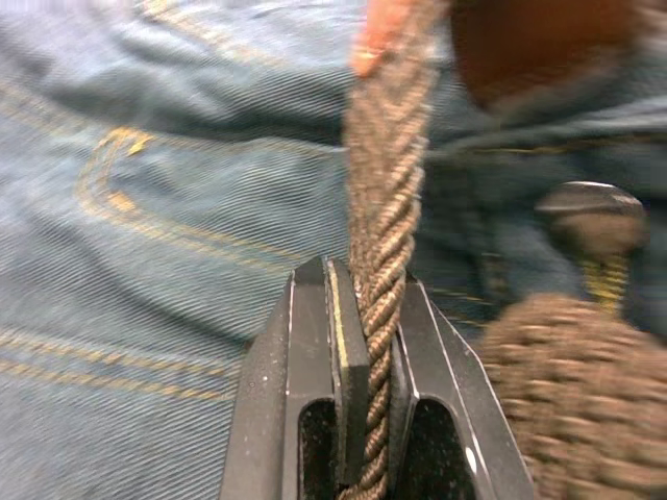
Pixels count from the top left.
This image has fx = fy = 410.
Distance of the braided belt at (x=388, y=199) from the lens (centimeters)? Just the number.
6.5
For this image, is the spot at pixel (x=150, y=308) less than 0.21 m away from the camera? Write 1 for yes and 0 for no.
1
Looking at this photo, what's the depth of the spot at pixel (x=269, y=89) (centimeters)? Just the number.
15.1
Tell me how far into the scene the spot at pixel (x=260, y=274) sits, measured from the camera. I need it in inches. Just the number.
4.3
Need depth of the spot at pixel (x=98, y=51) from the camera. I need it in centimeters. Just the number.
17.4
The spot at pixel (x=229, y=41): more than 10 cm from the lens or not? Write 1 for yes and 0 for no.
1
